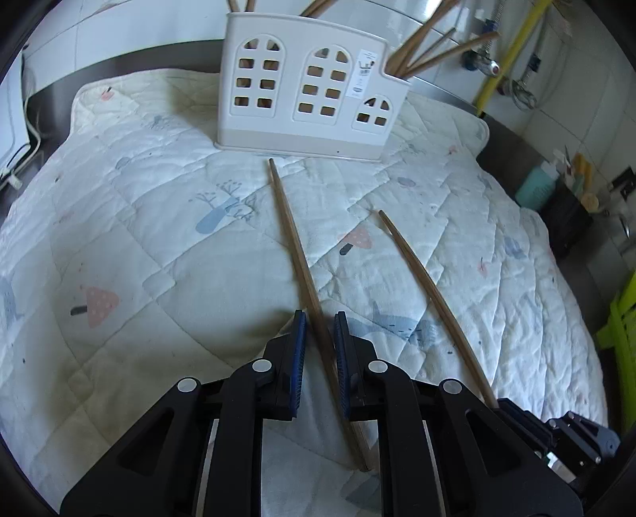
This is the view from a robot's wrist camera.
pixel x=285, y=172 distance from the quilt at x=139, y=239:
5.3 inches
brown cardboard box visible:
NO
the holder at x=306, y=88 range from camera:
7.3 inches
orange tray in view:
NO
